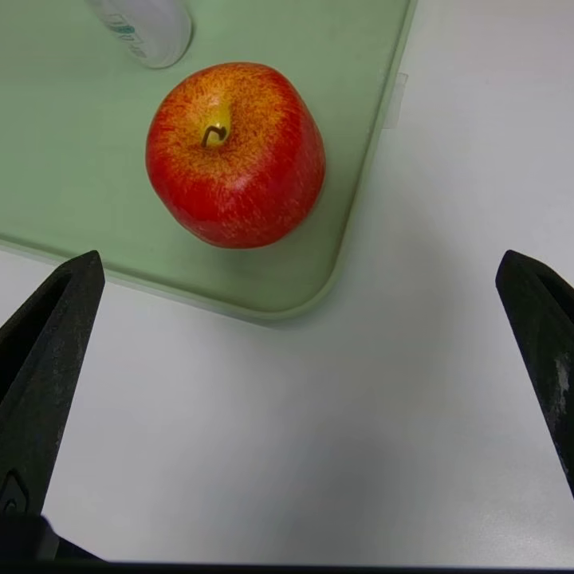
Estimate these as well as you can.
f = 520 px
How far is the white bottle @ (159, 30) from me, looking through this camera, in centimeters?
Approximately 28.4cm
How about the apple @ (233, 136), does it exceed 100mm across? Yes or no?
No
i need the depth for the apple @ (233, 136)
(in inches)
Approximately 8.2in
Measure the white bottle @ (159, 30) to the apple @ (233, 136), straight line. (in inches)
Approximately 4.8in
